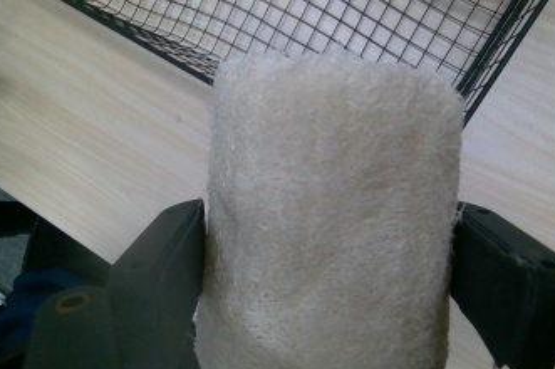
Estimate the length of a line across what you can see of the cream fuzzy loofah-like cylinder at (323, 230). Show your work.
Real size ≈ 5.1 cm
Edge pixels: (207, 223), (450, 238)
Size in pixels = √((450 − 207)² + (238 − 223)²) = 243 px
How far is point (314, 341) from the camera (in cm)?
6.9
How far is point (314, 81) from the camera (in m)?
0.063
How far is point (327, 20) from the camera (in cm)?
25.6
